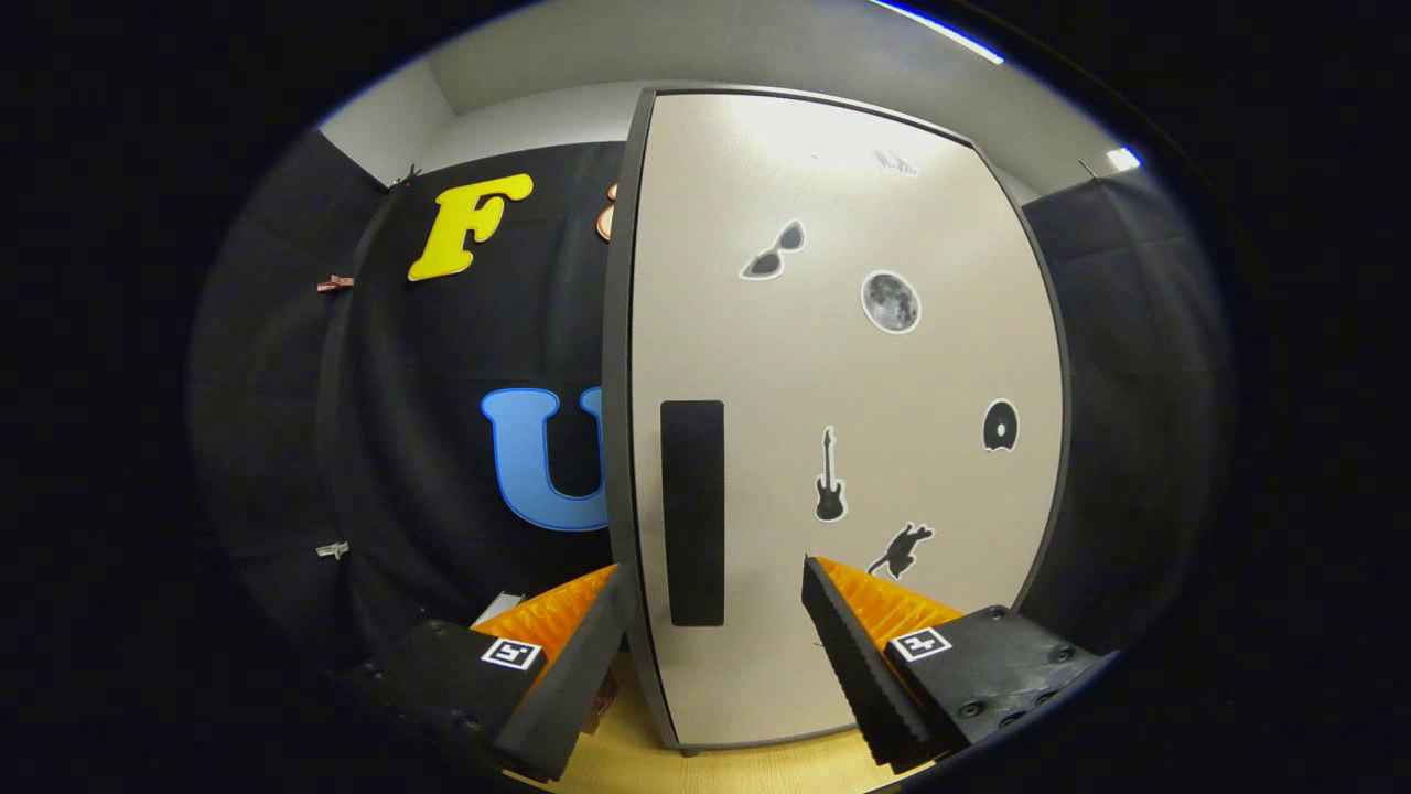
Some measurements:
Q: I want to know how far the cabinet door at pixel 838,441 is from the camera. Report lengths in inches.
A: approx. 8in
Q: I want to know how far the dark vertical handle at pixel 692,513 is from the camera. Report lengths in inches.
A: approx. 8in
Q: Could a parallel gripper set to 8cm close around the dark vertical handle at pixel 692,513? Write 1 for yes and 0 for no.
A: 1
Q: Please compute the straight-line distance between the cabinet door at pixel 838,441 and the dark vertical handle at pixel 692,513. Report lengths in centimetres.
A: approx. 10cm
